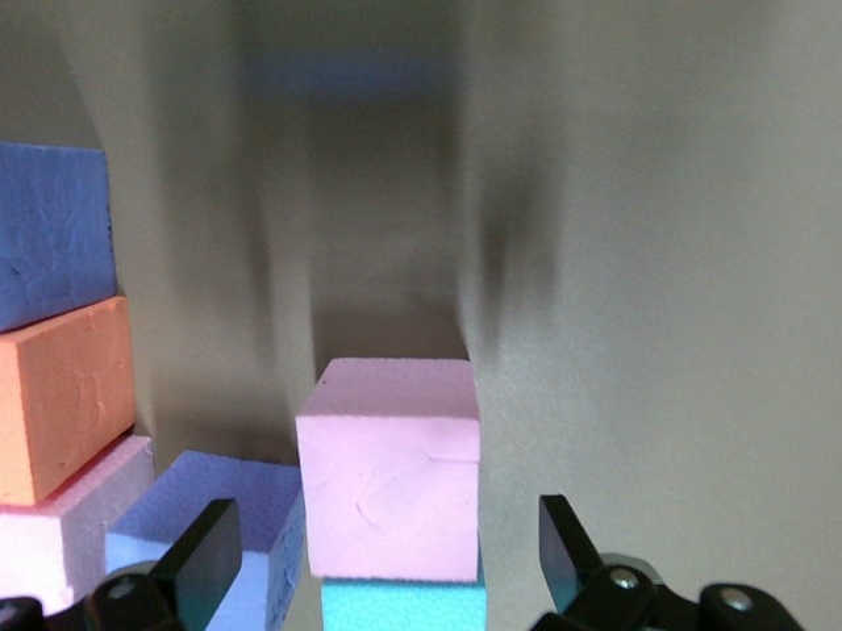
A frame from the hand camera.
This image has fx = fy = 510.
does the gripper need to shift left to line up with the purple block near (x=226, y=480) Yes
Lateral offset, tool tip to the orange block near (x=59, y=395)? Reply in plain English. The left-right offset of the orange block near (x=59, y=395) with respect to the end effector is 12.1 cm left.
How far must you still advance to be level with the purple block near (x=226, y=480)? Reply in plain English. The fingertips would come level with the purple block near (x=226, y=480) after a forward move of 5.4 cm.
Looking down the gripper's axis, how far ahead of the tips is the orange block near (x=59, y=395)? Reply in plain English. The fingertips would come level with the orange block near (x=59, y=395) after a forward move of 2.4 cm.
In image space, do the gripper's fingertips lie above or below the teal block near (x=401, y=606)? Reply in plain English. In the photo, the gripper's fingertips are above the teal block near (x=401, y=606).
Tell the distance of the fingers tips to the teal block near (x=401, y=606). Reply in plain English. The teal block near (x=401, y=606) is located 4.1 cm from the end effector's fingertips.
